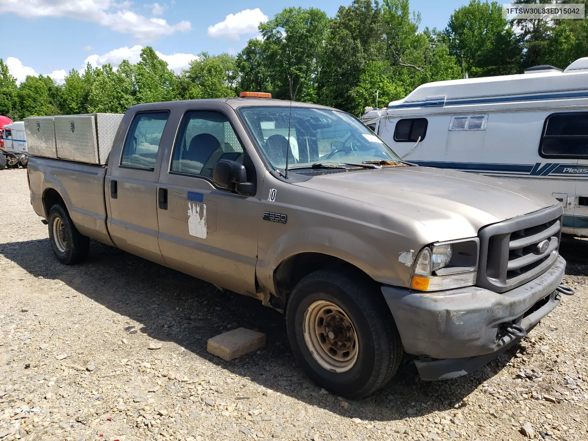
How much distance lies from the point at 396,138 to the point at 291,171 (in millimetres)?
6988

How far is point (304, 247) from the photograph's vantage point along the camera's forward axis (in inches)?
124

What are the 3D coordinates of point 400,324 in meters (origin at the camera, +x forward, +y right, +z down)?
(2.72, 0.63, 0.61)

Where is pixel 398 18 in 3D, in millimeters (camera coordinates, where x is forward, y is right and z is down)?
(56562, 12824, -24728)

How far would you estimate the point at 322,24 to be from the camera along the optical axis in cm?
5409

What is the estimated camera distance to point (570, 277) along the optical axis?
6.14 metres

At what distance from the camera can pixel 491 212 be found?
289cm

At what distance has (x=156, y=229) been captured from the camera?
4402 mm

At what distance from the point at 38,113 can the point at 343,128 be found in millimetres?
63255

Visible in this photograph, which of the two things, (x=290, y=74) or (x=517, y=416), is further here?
(x=290, y=74)

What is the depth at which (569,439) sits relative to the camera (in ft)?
9.08

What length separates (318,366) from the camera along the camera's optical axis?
10.7 ft

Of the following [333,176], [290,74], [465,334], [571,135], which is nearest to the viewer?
[465,334]

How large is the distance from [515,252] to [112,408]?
9.27 ft

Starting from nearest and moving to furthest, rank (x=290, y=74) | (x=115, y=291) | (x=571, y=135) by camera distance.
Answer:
1. (x=115, y=291)
2. (x=571, y=135)
3. (x=290, y=74)

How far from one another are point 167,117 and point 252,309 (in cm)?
210

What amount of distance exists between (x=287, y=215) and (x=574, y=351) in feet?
8.82

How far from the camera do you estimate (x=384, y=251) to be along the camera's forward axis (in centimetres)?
274

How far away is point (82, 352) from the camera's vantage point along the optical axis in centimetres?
382

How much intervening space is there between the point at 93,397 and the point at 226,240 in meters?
1.46

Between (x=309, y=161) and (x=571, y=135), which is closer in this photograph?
(x=309, y=161)

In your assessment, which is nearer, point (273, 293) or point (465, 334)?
point (465, 334)

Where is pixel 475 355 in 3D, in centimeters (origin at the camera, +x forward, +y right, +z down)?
(279, 110, 81)
